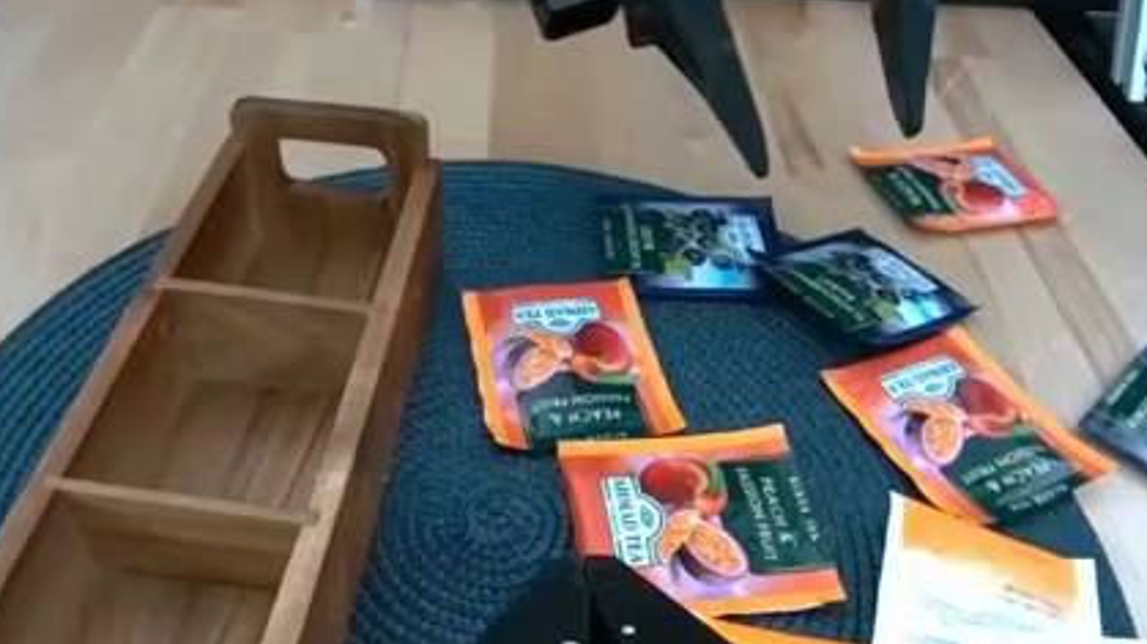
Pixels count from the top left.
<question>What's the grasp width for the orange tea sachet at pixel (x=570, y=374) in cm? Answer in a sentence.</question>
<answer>The orange tea sachet at pixel (x=570, y=374) measures 6.4 centimeters across.</answer>
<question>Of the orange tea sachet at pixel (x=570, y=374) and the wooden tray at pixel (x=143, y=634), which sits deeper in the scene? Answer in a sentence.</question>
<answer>Measured from the camera, the farther of the orange tea sachet at pixel (x=570, y=374) and the wooden tray at pixel (x=143, y=634) is the orange tea sachet.</answer>
